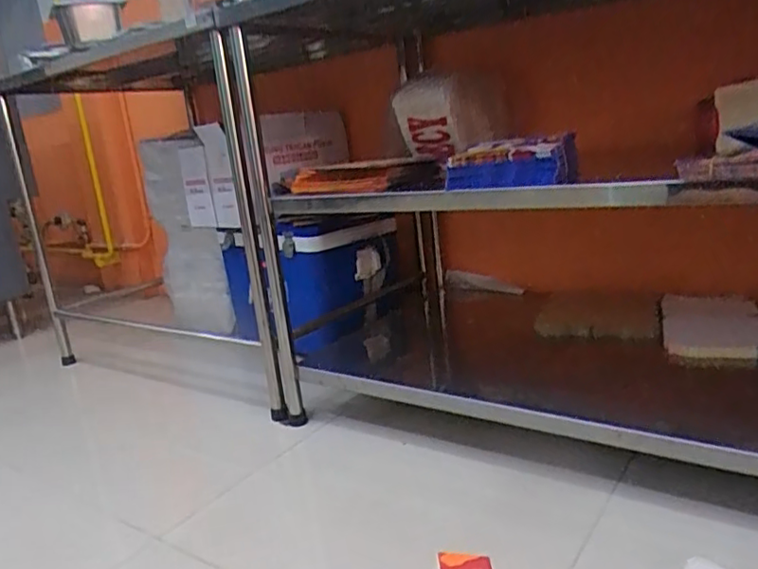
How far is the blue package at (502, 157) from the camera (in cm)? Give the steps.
Edge pixels: (445, 171), (576, 157)
Real size ≈ 20.2 cm
Size in the image = sqrt((576 - 445)^2 + (171 - 157)^2) = 132 px
Focal length ≈ 610 px
Distance from the camera = focal length * real size / size in the image = 610 * 20.2 / 132 = 93.3 cm
